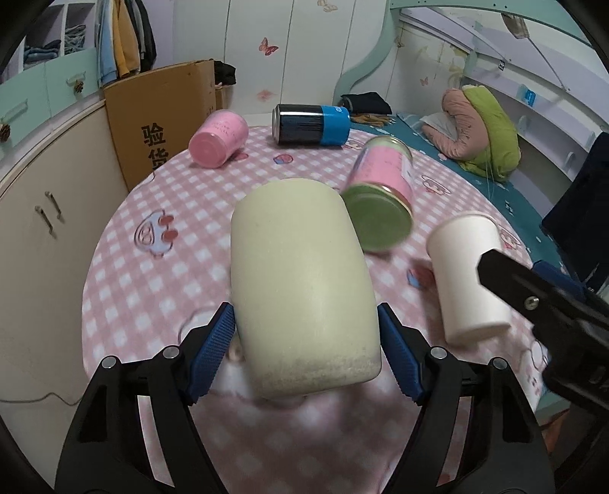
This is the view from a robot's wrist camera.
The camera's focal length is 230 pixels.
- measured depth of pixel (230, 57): 41.8 inches
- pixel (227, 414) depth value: 4.1 inches
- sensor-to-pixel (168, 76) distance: 22.4 inches
